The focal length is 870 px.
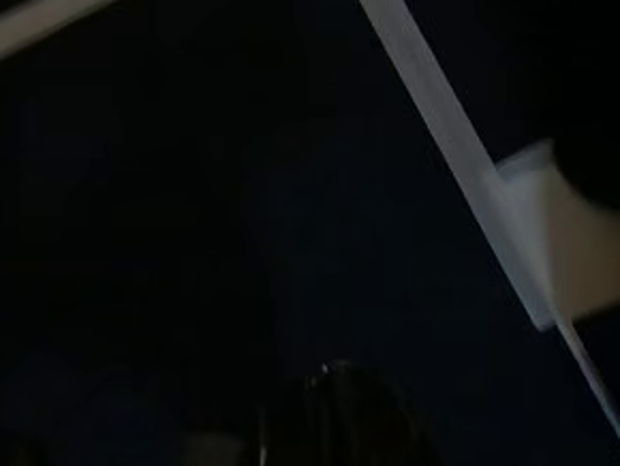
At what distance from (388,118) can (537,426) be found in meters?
0.195

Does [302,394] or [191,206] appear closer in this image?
[302,394]

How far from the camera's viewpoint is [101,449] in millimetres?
487

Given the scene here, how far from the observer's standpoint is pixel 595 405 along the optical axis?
0.494m

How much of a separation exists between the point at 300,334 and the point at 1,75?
9.70 inches

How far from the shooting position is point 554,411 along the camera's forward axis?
493mm

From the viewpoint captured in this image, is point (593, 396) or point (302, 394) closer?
point (302, 394)

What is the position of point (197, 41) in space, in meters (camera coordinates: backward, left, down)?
(-0.526, 0.069, -0.117)

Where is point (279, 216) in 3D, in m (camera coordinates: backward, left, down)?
(-0.511, 0.019, -0.010)

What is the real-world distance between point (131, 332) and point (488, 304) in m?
0.207

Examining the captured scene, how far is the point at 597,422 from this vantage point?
19.38 inches

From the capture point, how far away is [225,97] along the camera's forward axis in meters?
0.521

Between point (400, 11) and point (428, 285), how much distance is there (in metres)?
0.166

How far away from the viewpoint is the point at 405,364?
19.57 inches

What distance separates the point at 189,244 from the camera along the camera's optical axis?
510mm

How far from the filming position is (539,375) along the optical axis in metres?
0.496

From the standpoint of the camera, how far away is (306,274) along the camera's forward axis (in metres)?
0.506

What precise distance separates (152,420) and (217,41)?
230 millimetres

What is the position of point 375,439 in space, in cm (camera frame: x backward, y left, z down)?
(-8.8, -0.7, 2.1)

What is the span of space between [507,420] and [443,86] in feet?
0.643
